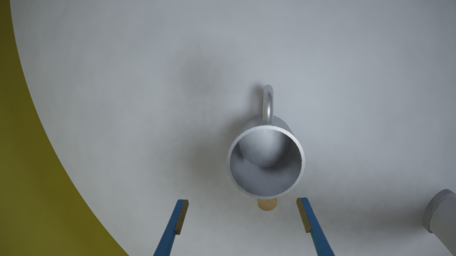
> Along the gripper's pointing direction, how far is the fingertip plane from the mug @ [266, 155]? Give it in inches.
Estimated 5.8in.
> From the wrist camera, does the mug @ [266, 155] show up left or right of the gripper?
Right.
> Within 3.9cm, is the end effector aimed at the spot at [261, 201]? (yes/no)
no
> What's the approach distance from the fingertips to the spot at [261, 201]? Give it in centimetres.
Approx. 9.1cm.
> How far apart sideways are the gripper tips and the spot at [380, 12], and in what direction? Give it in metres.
About 0.197m right.
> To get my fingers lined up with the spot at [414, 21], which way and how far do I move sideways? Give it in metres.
Best guess: 0.261m right.
